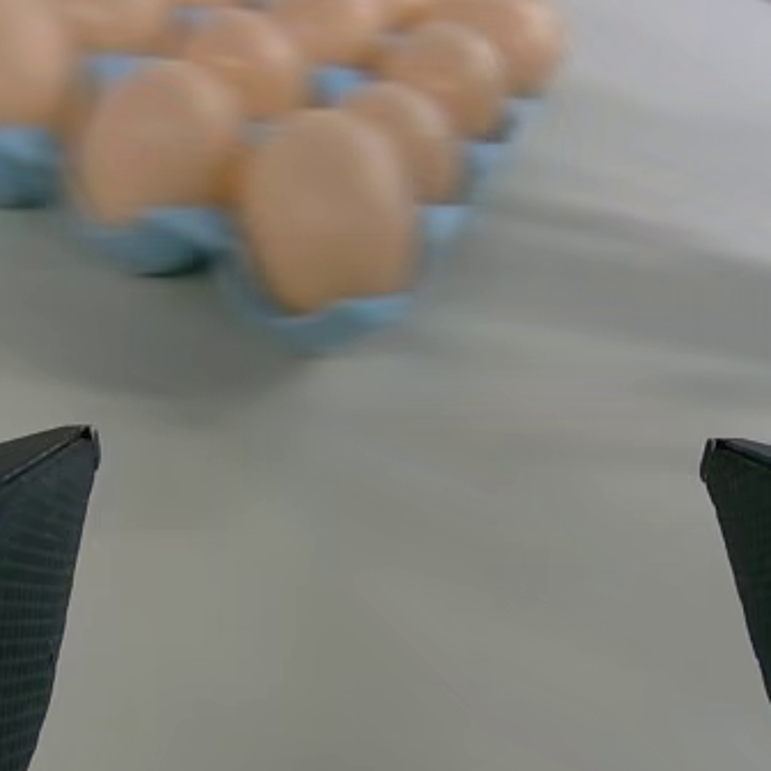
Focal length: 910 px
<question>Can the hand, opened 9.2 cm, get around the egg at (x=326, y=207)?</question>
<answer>Yes.</answer>
